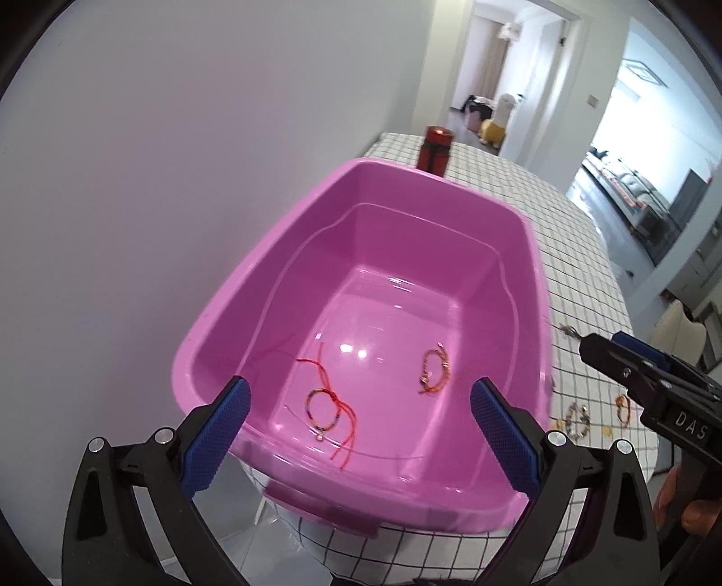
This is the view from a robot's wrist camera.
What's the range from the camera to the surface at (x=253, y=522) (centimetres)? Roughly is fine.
It's about 73 centimetres away.

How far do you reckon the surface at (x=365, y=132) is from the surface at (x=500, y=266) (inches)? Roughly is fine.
It comes to 25 inches.

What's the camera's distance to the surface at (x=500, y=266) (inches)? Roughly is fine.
Its depth is about 13 inches.

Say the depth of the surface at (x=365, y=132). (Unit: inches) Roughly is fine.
Looks like 28 inches.

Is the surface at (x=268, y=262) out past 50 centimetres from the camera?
No.

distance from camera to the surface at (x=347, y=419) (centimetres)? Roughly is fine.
Roughly 31 centimetres.

